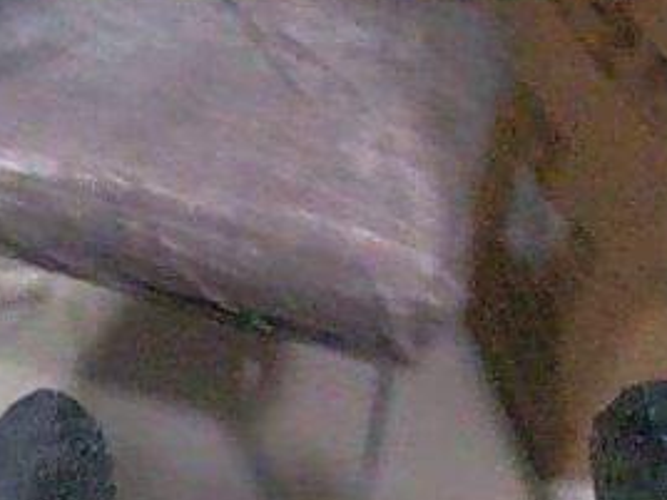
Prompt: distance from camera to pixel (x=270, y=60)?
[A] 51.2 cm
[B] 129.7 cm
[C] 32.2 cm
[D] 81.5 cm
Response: D

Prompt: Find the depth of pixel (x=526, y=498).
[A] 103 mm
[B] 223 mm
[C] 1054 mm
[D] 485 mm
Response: C

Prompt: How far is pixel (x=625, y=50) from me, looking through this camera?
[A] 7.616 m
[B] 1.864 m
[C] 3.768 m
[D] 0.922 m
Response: D

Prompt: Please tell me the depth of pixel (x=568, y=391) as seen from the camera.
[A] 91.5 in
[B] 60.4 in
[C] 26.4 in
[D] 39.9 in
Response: D

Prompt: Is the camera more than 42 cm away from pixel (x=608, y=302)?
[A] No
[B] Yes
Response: B

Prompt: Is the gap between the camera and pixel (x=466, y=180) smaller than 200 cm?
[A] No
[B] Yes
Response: B

